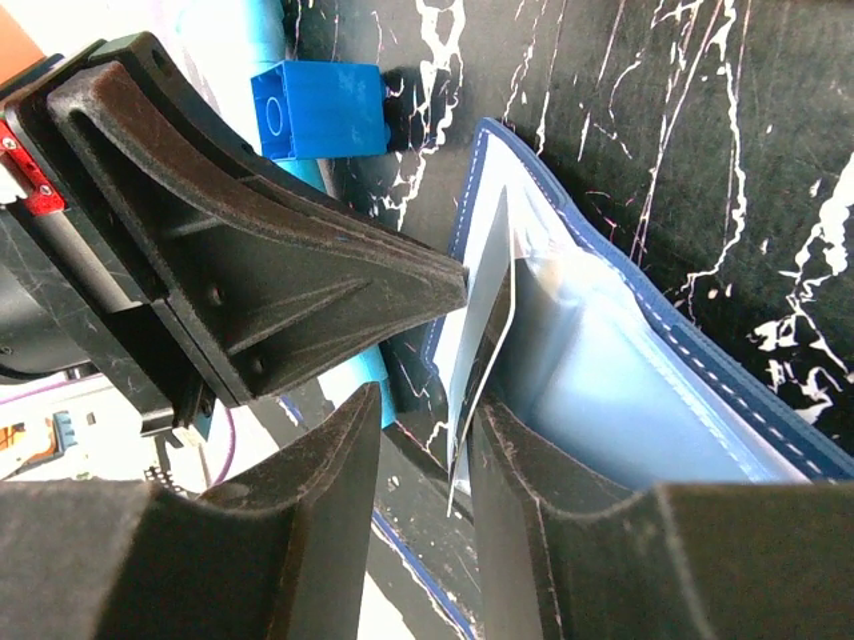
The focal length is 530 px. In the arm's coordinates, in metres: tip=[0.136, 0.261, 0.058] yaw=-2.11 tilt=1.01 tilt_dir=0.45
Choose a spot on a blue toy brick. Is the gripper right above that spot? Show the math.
Blue toy brick: at (318, 110)
Going straight down, the gripper lands at: (531, 355)
Offset right in the picture ≈ -0.074 m
Offset up in the picture ≈ 0.076 m
Picture right, in the arm's axes = (cos(yaw), sin(yaw)) = (cos(-2.11), sin(-2.11)) = (-0.513, -0.858)
Picture up, in the arm's axes = (-sin(yaw), cos(yaw)) = (0.858, -0.513)
Move = offset right × picture right + offset up × picture up = -0.074 × (-0.513, -0.858) + 0.076 × (0.858, -0.513) = (0.103, 0.025) m
Goal = tip + move = (0.136, 0.261) + (0.103, 0.025) = (0.239, 0.286) m
Distance to move = √(0.103² + 0.025²) = 0.106 m
Lined up (within 0.02 m)? 0.106 ≥ 0.02, so no
